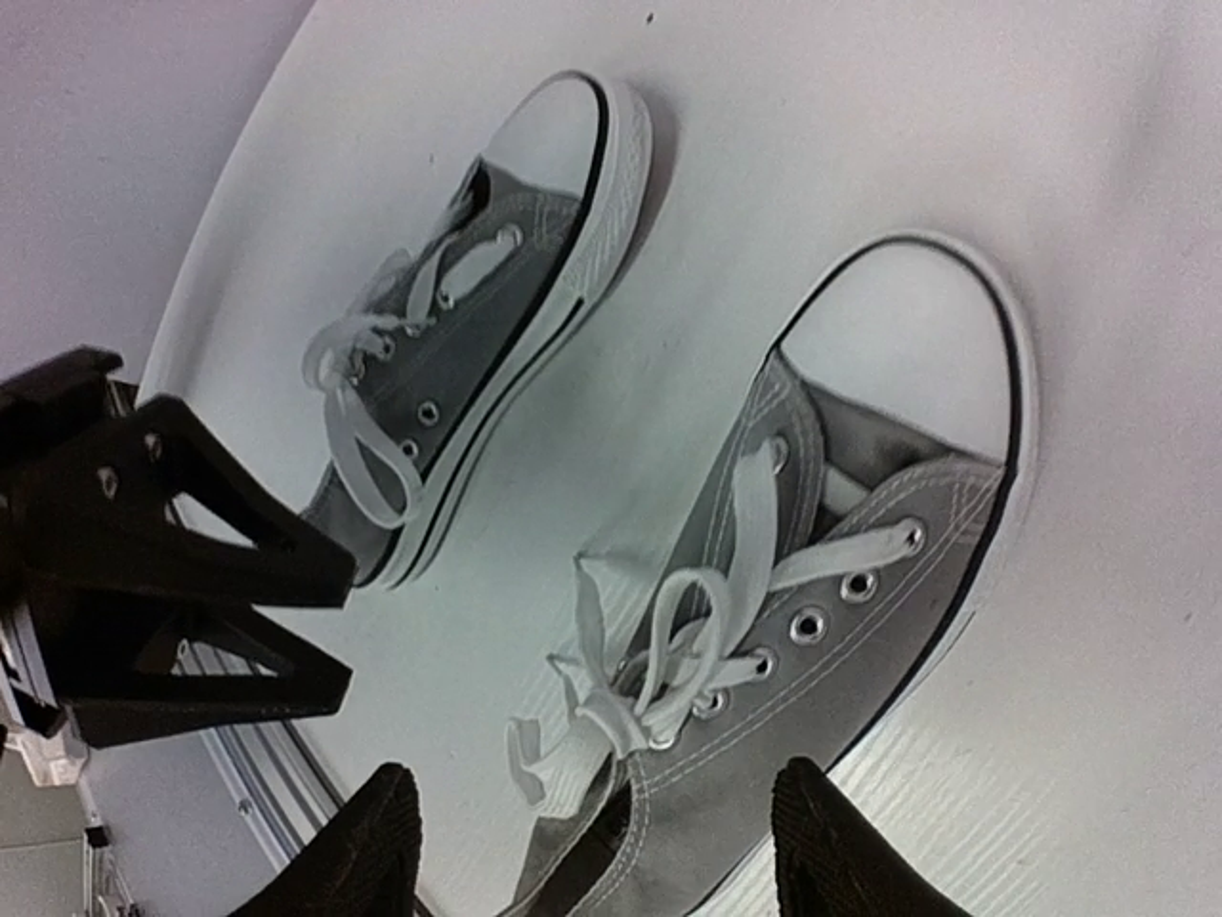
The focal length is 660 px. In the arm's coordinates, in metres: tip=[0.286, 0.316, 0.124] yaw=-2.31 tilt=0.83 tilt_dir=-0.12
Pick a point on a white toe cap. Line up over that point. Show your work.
White toe cap: pixel (902, 335)
Going straight down, the gripper lands at: (768, 702)
Offset right in the picture ~ 0.040 m
Offset up in the picture ~ 0.092 m
Picture right, in the arm's axes = (cos(yaw), sin(yaw)) = (cos(-2.31), sin(-2.31)) = (-0.674, -0.739)
Picture up, in the arm's axes = (-sin(yaw), cos(yaw)) = (0.739, -0.674)
Move = offset right * picture right + offset up * picture up = 0.040 * (-0.674, -0.739) + 0.092 * (0.739, -0.674) = (0.041, -0.092) m
Goal = tip + move = (0.286, 0.316) + (0.041, -0.092) = (0.327, 0.224) m
Distance to move = sqrt(0.041**2 + (-0.092)**2) = 0.101 m
Lined up to begin with (within 0.02 m)? 0.101 >= 0.02, so no
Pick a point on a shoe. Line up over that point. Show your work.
Shoe: pixel (451, 329)
Going straight down, the gripper lands at: (768, 702)
Offset right in the picture ~ -0.117 m
Offset up in the picture ~ 0.125 m
Picture right, in the arm's axes = (cos(yaw), sin(yaw)) = (cos(-2.31), sin(-2.31)) = (-0.674, -0.739)
Picture up, in the arm's axes = (-sin(yaw), cos(yaw)) = (0.739, -0.674)
Move = offset right * picture right + offset up * picture up = -0.117 * (-0.674, -0.739) + 0.125 * (0.739, -0.674) = (0.171, 0.002) m
Goal = tip + move = (0.286, 0.316) + (0.171, 0.002) = (0.457, 0.318) m
Distance to move = sqrt(0.171**2 + 0.002**2) = 0.171 m
Lined up to begin with (within 0.02 m)? 0.171 >= 0.02, so no
